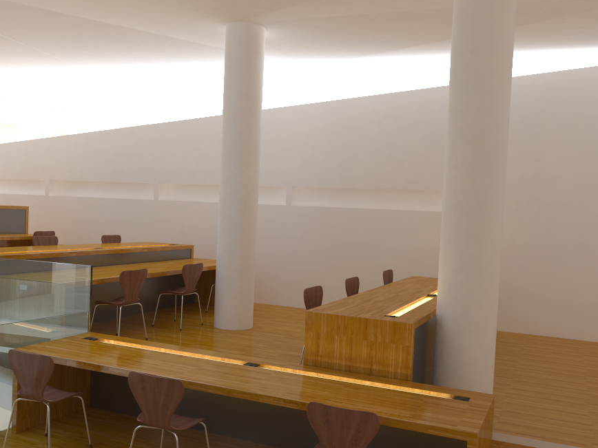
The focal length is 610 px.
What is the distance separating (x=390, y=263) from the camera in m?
7.74

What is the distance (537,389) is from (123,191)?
23.2 ft

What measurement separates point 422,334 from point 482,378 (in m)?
0.51

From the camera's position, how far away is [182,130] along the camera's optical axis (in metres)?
9.02

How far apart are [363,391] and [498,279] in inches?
53.5

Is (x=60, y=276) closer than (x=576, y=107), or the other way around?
(x=60, y=276)

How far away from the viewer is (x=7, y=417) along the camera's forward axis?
4.36 meters

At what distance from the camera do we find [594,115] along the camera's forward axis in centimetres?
681

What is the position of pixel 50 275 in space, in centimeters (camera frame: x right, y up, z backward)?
(-209, -44, -513)

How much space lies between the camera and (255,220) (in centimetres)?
662

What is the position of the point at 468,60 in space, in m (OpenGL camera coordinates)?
(1.17, 1.12, -4.22)

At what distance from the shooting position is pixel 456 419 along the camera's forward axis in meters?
3.21

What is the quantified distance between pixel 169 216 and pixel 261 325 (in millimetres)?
2979

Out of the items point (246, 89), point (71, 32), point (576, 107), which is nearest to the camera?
point (246, 89)

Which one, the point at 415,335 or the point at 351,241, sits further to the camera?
the point at 351,241

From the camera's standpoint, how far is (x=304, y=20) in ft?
20.6

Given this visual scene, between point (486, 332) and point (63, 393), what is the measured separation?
291 centimetres

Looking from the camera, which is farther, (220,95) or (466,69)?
(220,95)

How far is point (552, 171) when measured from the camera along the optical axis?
6986 millimetres

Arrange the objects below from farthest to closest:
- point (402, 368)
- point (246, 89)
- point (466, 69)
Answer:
point (246, 89), point (466, 69), point (402, 368)

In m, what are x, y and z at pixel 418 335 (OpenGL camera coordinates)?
(0.81, -0.76, -4.14)

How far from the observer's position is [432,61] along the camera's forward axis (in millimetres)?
7621

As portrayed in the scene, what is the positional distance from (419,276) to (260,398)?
155 inches
